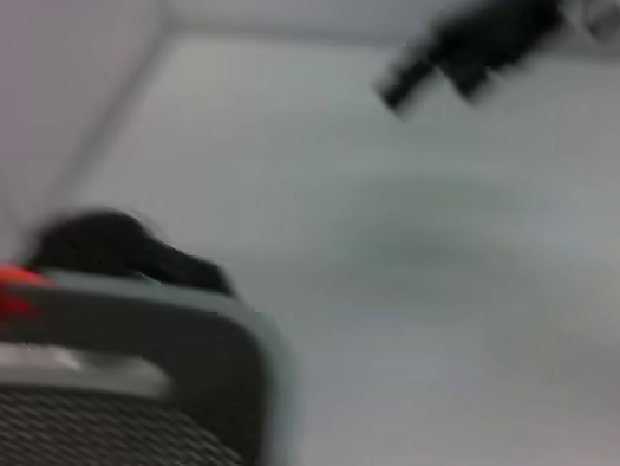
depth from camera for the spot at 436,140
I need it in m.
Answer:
It's roughly 0.666 m from the lens.
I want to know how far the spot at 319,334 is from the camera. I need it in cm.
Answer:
The spot at 319,334 sits about 51.2 cm away.
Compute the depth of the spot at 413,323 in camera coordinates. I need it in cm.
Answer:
Approximately 51.4 cm.
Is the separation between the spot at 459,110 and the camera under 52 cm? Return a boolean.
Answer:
False
